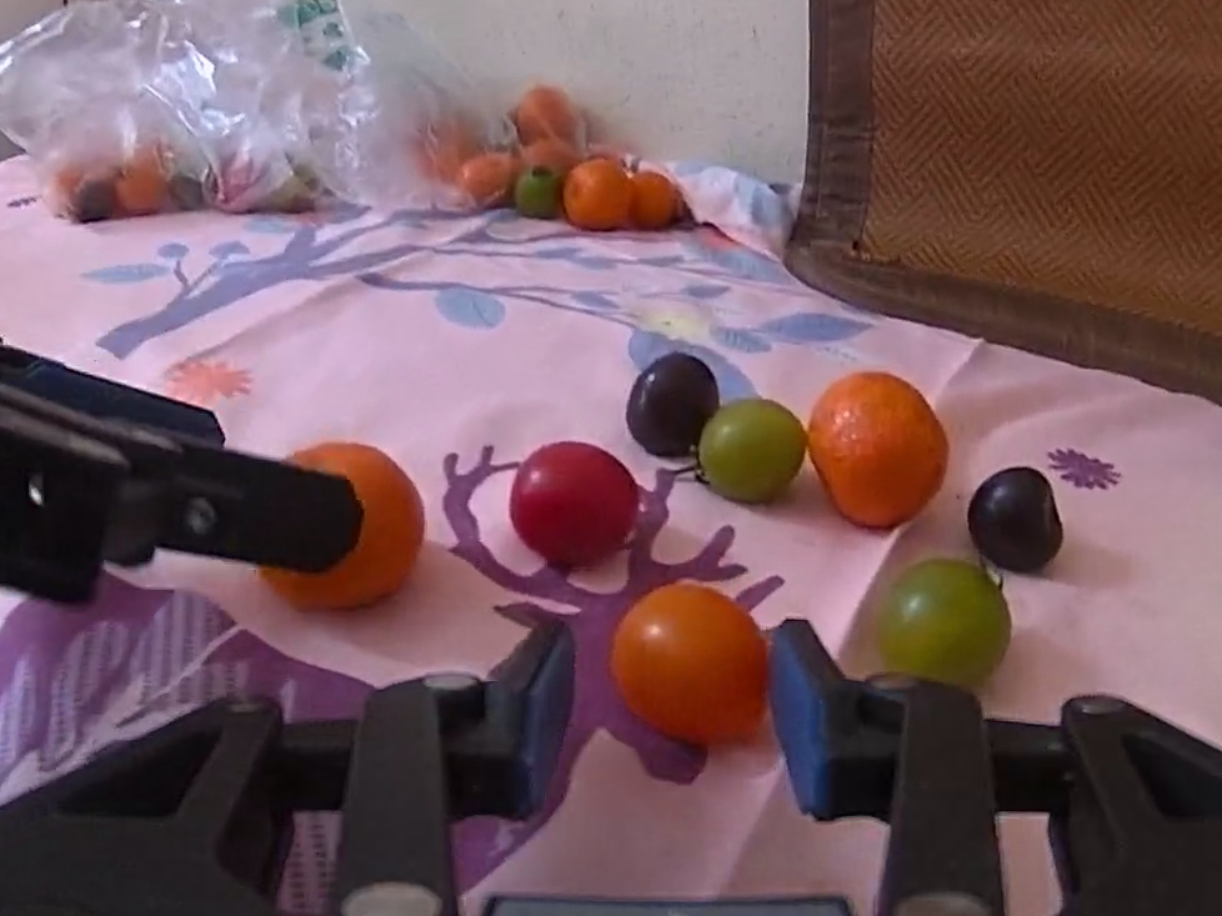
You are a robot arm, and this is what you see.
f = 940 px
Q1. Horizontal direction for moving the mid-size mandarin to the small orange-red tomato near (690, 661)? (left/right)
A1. left

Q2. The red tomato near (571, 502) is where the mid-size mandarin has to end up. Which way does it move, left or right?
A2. left

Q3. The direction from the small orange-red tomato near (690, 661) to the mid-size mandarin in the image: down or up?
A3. up

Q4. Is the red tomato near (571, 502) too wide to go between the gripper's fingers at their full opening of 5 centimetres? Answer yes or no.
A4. No

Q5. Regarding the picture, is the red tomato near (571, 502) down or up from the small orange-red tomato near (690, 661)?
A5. up

